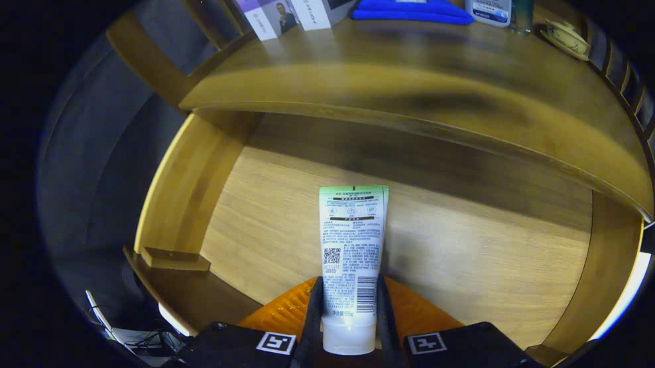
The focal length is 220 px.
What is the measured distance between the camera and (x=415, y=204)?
0.199 meters

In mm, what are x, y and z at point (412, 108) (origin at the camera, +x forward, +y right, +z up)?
(106, 45, 48)

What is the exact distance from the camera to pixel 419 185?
20.4 centimetres

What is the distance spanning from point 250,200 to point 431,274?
23.1 centimetres

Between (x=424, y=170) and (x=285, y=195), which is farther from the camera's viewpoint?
(x=285, y=195)

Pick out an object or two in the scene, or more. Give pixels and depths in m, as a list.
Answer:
- bench [390, 73]: 0.122 m

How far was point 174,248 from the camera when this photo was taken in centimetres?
21.7

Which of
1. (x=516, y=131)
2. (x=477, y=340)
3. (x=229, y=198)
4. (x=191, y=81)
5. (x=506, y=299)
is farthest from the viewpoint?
(x=229, y=198)

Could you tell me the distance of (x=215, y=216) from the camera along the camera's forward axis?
0.913ft

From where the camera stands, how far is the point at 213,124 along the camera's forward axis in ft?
0.756

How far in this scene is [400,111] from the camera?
0.107 m

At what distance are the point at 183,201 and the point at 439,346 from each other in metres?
0.282

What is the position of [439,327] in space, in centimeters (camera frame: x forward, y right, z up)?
(6.4, 4.6, -7.1)

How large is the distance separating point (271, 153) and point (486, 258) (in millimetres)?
288

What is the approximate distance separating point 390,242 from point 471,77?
177mm

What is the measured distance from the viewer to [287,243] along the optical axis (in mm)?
233

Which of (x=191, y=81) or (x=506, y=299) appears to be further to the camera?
(x=191, y=81)

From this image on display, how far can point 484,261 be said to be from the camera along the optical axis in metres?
0.153
